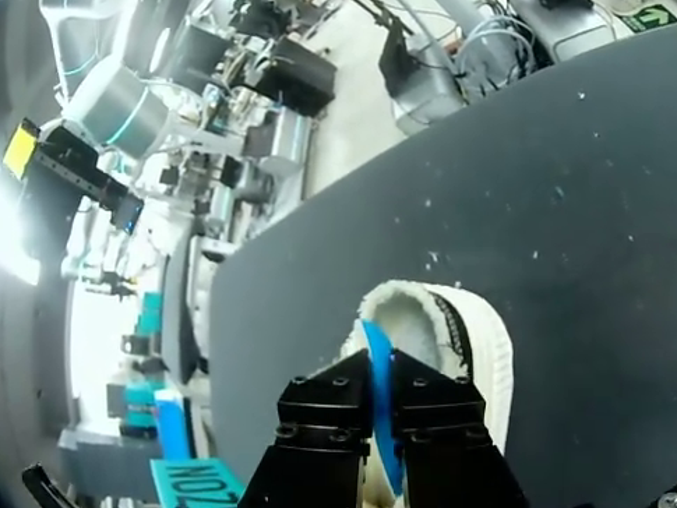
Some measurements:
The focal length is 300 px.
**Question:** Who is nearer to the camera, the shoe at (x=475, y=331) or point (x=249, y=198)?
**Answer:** The shoe at (x=475, y=331).

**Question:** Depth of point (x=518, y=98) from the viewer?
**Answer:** ~14.3 centimetres.

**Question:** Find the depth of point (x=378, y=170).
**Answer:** ~23.9 centimetres.

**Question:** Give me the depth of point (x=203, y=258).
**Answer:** ~121.4 centimetres.

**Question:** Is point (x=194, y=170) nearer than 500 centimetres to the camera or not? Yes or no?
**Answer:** Yes.

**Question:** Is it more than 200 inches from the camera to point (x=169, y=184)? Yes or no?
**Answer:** No.

